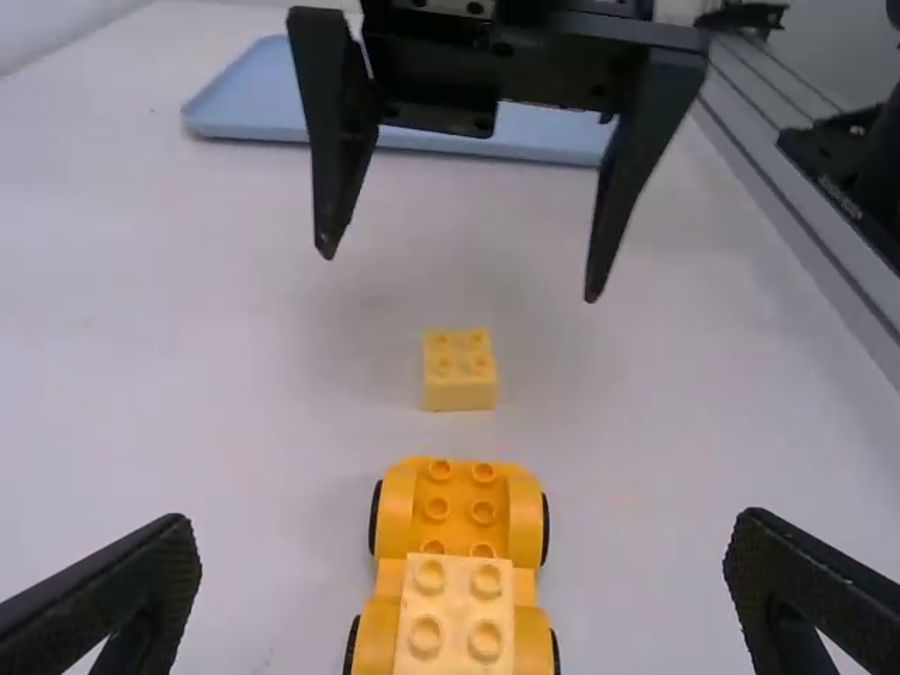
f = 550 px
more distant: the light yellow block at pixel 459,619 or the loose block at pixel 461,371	the loose block
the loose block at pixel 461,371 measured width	3.4 centimetres
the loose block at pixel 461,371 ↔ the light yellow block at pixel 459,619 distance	11.7 centimetres
